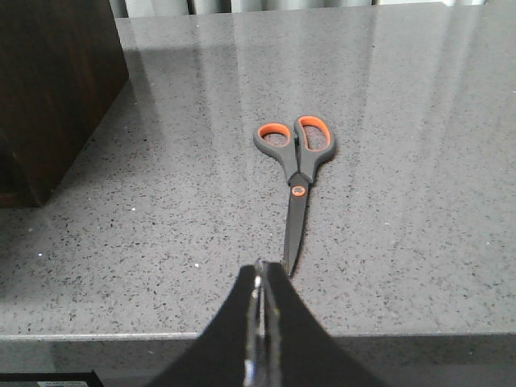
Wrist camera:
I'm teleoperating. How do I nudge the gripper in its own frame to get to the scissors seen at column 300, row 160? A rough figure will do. You'd move 4 centimeters to the right, 3 centimeters down and 24 centimeters forward.
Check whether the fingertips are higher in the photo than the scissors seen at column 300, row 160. No.
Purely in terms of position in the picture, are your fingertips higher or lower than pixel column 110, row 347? The fingertips are higher in the picture.
